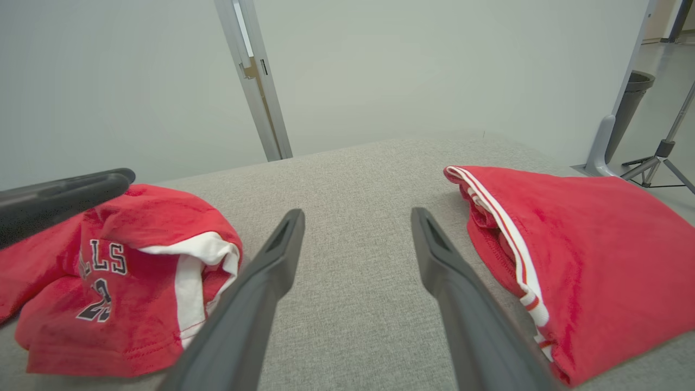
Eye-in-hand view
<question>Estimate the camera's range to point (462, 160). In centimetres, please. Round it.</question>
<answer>38 cm</answer>
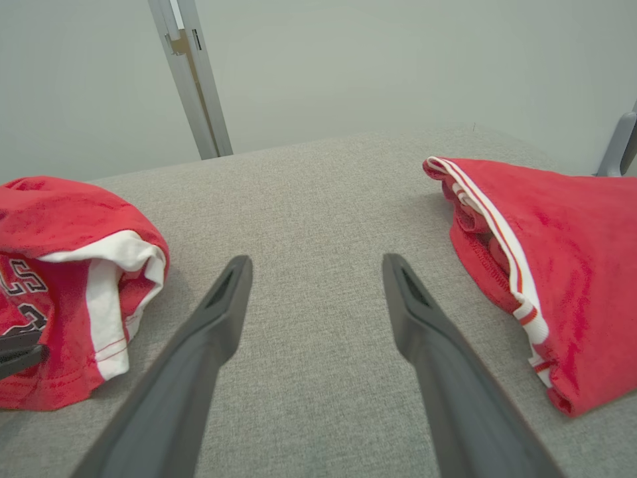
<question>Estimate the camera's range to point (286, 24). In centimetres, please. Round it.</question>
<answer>61 cm</answer>
